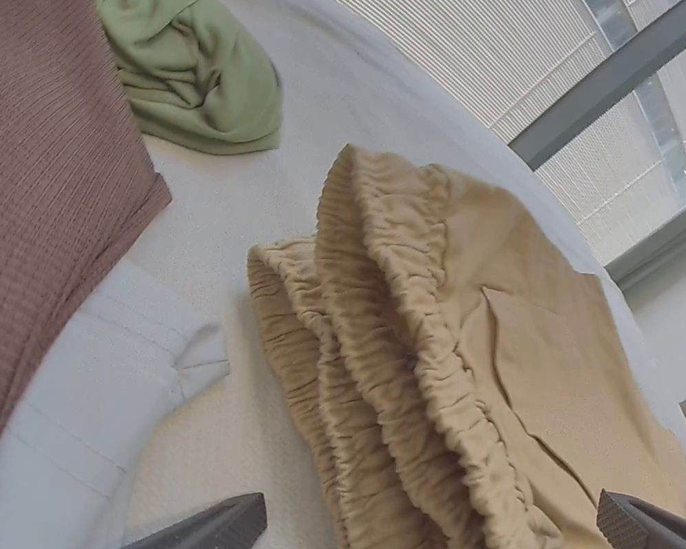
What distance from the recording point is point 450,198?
10.4cm

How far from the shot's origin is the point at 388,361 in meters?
0.080

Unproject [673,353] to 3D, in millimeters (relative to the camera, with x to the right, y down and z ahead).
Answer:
(1736, 378, 1354)

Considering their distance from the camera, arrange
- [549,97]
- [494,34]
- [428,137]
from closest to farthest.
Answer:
1. [428,137]
2. [494,34]
3. [549,97]

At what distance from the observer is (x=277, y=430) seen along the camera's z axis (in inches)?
3.82

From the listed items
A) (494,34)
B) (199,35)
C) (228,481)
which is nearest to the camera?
(228,481)

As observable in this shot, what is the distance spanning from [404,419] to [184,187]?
0.381 feet

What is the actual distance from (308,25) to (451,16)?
36.29 inches

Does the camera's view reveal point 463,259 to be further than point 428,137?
No

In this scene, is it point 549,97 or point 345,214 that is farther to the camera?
point 549,97

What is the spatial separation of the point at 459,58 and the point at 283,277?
1342 millimetres

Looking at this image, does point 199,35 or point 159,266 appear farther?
point 199,35

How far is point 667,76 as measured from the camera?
39.88 inches

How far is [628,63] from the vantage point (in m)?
1.001

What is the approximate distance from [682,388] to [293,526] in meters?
2.167

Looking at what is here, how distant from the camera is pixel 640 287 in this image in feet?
5.262

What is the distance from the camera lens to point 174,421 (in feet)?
0.271

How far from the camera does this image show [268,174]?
0.562 ft

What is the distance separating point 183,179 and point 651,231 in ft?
7.646

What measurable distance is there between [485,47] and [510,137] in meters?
0.410

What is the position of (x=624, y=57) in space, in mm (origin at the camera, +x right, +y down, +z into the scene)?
(1024, -900, 1014)

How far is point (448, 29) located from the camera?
1.055m

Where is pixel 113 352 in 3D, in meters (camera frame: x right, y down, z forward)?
(-0.050, 0.015, 0.072)
